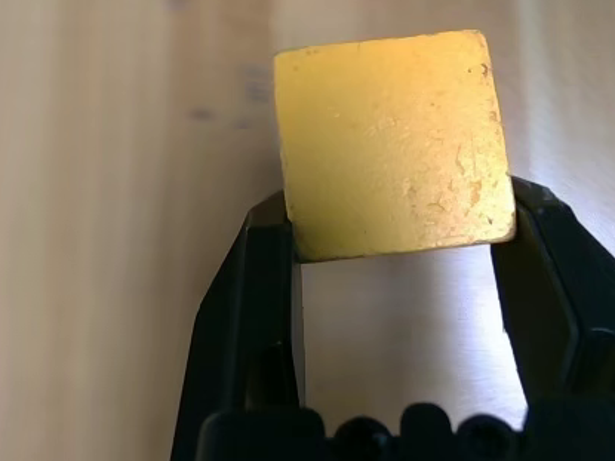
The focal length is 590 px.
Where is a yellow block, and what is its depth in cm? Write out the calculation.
Location: (393, 150)
Edge pixels: (282, 157), (502, 134)
Size in pixels = √((502 - 282)² + (157 - 134)²) = 221 px
True size ≈ 4.1 cm
Distance from the camera = focal length × true size / size in pixels = 590 × 4.1 / 221 = 10.9 cm
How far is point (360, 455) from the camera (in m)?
0.06
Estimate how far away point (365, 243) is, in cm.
10.9
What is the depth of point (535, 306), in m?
0.10
